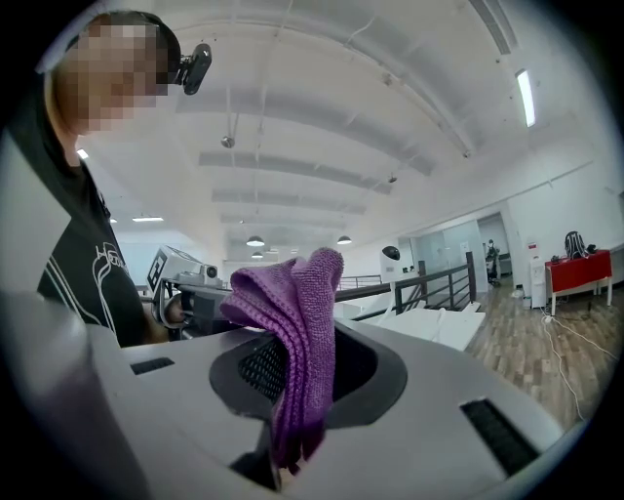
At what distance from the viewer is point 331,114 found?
2.117 metres

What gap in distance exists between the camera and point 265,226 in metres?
6.349

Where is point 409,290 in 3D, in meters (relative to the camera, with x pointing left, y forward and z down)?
(-2.776, 3.668, 1.251)

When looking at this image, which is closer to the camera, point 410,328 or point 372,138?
point 410,328

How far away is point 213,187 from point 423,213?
6.620m

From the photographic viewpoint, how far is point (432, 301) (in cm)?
360.4

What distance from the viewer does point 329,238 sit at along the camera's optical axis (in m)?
7.972

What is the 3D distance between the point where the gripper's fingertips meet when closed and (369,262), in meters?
6.754

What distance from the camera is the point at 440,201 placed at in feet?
10.875

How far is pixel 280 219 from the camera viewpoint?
6.062 m

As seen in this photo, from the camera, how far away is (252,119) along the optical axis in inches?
82.11

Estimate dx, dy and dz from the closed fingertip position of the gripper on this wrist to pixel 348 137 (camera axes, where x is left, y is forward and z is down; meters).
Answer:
(-0.743, 2.396, -2.240)

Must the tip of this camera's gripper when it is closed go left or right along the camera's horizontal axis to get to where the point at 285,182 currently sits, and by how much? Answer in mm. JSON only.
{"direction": "left", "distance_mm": 793}

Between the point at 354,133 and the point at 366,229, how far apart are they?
14.439ft

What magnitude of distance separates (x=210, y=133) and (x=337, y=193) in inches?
161.95

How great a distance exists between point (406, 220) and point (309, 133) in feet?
13.343

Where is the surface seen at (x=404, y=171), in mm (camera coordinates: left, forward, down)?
(-2692, 3605, -2193)

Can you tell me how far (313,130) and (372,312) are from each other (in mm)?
3128

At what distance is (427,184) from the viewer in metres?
3.605

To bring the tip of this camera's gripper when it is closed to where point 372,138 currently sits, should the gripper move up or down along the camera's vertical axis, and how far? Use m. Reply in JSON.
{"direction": "up", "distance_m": 2.384}

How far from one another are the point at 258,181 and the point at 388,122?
3570 millimetres

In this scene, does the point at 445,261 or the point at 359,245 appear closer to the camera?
the point at 445,261

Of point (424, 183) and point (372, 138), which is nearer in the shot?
point (372, 138)

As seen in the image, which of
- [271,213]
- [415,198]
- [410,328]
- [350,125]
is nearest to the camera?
[410,328]

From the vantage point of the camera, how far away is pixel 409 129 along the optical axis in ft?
7.281

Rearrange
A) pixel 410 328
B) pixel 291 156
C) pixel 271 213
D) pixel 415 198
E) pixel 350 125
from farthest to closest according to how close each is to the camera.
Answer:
pixel 271 213, pixel 415 198, pixel 291 156, pixel 350 125, pixel 410 328

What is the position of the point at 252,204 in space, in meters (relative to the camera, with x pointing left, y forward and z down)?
(2.082, 4.830, -1.468)
